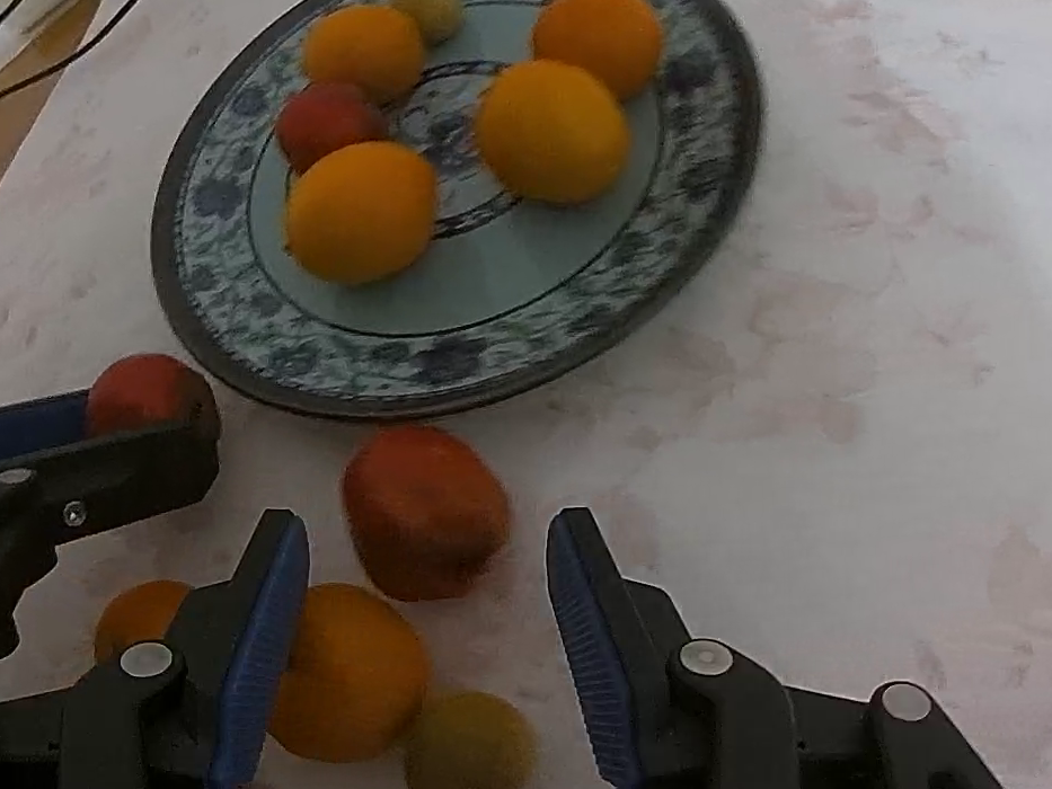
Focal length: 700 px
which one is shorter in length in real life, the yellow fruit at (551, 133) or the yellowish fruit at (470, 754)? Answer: The yellowish fruit
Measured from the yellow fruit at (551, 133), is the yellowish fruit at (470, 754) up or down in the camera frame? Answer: Down
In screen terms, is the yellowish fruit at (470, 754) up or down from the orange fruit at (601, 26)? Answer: Down
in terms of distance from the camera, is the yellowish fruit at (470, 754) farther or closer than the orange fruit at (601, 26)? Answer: Closer
